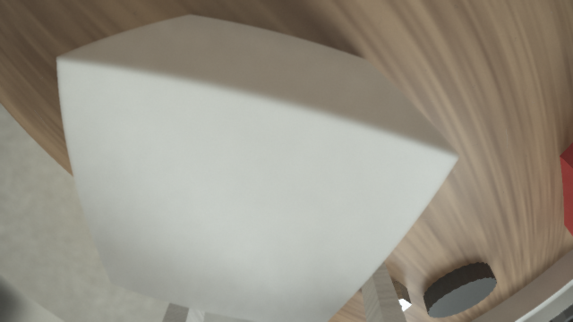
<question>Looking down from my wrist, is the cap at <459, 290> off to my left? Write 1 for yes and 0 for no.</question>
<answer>0</answer>
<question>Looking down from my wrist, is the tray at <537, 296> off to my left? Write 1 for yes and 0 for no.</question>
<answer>0</answer>
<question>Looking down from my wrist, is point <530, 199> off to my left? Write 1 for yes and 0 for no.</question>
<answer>0</answer>
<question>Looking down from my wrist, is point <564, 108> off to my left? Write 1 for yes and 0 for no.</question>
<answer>0</answer>
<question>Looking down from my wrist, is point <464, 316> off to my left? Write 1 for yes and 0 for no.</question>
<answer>0</answer>
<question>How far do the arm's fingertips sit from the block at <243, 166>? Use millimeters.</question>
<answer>91 millimeters</answer>
